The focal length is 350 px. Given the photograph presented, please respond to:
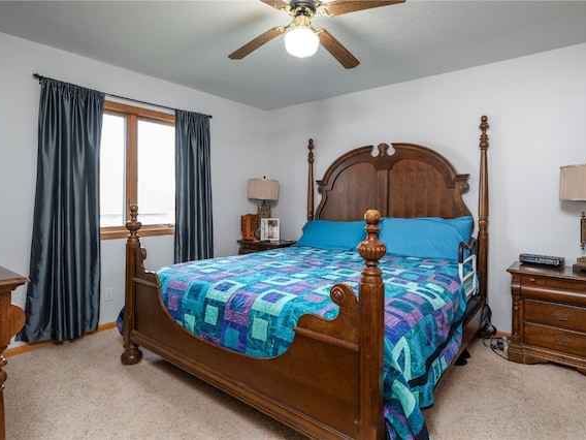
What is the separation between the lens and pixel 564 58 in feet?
9.13

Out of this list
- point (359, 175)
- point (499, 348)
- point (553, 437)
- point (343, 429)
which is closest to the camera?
point (343, 429)

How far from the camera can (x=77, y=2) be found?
2303mm

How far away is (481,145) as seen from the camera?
3.10 metres

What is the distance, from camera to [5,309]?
1192 millimetres

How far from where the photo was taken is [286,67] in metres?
3.28

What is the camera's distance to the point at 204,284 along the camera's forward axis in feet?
6.82

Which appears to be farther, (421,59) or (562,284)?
(421,59)

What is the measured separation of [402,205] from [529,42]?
1.69 meters

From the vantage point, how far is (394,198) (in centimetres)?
361

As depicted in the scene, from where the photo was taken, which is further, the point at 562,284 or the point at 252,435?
the point at 562,284

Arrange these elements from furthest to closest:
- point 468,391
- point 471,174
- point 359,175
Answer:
point 359,175, point 471,174, point 468,391

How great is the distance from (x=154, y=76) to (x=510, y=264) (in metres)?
3.92

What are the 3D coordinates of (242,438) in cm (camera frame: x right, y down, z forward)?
(-25, 108, 172)

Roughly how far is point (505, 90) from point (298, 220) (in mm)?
2643

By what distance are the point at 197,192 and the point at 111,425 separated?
251 cm

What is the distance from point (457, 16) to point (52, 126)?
3.26 metres

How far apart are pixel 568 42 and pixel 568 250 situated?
167 centimetres

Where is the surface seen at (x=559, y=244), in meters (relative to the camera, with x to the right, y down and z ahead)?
(2.22, 0.20, 2.81)

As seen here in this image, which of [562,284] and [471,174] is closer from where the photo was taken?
[562,284]

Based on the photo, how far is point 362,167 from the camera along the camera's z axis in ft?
12.6

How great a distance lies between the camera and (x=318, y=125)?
4332 millimetres

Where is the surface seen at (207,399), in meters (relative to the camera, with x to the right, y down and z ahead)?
(-0.51, 1.07, 2.08)
